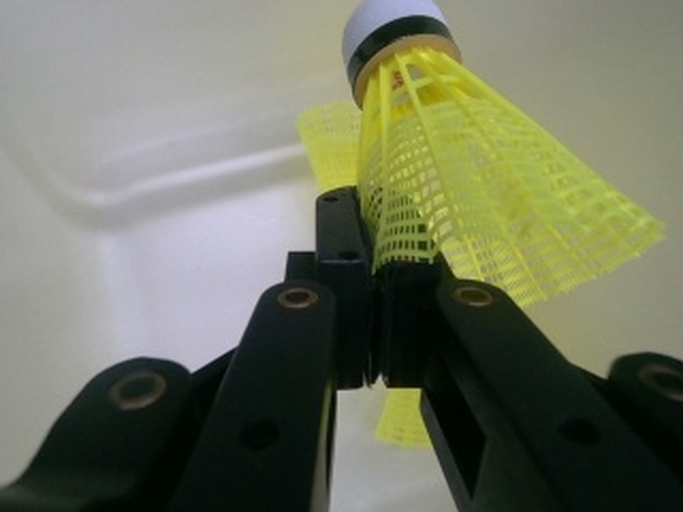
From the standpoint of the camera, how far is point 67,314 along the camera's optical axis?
0.20 meters

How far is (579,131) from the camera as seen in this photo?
25.9 centimetres

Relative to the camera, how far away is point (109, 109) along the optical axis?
19.9 centimetres

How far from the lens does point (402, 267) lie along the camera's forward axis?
3.49 inches

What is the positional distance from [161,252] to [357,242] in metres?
0.15

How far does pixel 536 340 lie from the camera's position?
70 mm

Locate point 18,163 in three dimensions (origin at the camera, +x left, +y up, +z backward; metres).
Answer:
(0.137, 0.039, -0.193)

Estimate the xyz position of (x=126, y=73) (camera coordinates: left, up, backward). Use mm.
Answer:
(89, 75, -189)

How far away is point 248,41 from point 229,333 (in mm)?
127

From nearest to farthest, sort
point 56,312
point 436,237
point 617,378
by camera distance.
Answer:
point 617,378
point 436,237
point 56,312

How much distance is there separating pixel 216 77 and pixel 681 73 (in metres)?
0.27

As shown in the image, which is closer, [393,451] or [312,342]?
[312,342]

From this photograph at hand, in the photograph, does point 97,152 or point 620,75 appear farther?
point 620,75

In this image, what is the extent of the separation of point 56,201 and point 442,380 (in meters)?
0.20

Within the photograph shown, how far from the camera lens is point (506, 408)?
0.06 meters

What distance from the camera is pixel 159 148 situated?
22.1cm

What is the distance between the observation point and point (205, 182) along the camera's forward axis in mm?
223
